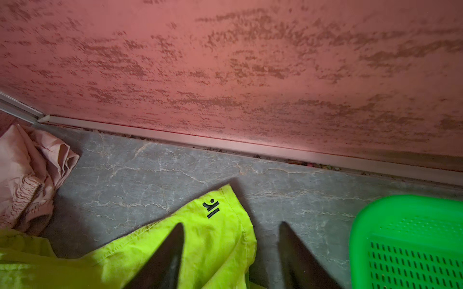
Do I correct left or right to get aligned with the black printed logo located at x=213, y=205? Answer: left
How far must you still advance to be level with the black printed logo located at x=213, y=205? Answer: approximately 153 millimeters
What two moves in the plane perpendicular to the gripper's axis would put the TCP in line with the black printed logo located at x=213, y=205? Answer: left: 26 millimeters; down: 144 millimeters
